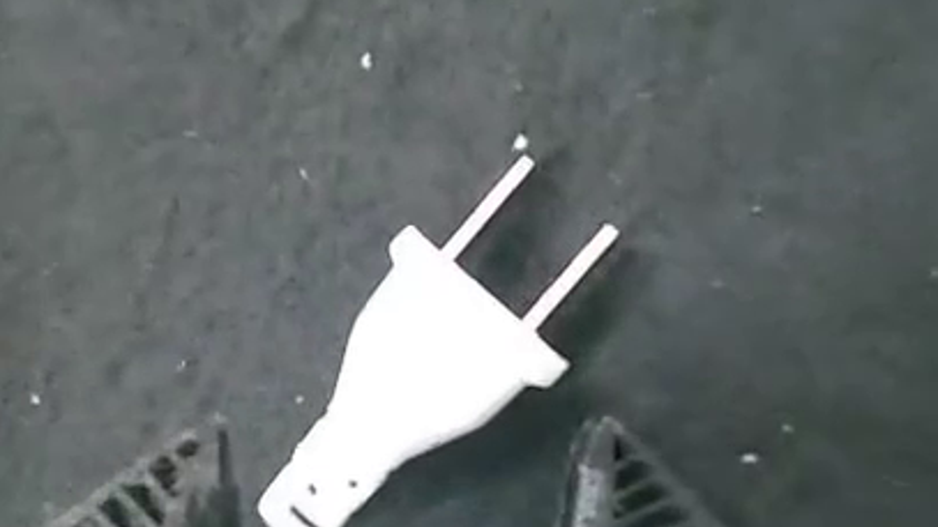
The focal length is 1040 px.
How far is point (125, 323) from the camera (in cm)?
14.5
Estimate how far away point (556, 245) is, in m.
0.13
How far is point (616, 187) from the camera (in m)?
0.12
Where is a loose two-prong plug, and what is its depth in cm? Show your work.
Pixel: (432, 357)
Opposite edges: (378, 288), (478, 429)
Size in pixels = √((478 - 378)² + (429 - 288)²) = 173 px
Actual size ≈ 2.0 cm
Distance from the camera = focal length · actual size / size in pixels = 1040 · 2.0 / 173 = 12.0 cm
